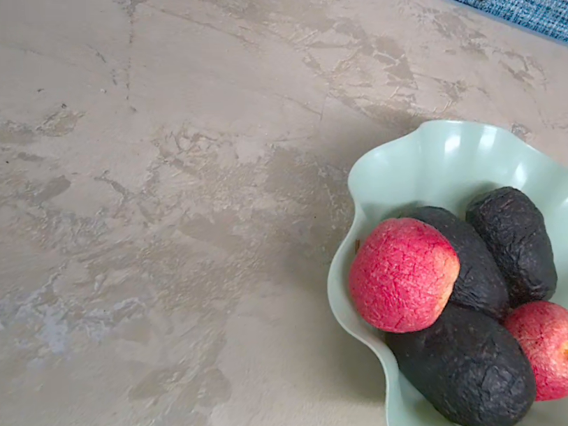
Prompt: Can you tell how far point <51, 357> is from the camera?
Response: That's 0.25 m.

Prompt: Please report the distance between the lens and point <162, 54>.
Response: It's 0.36 m away.

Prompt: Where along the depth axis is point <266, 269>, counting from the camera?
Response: 0.30 m or so.

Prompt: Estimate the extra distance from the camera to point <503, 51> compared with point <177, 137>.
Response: Around 0.14 m deeper.

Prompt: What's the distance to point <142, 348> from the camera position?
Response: Close to 0.26 m.

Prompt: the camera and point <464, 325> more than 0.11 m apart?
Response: Yes

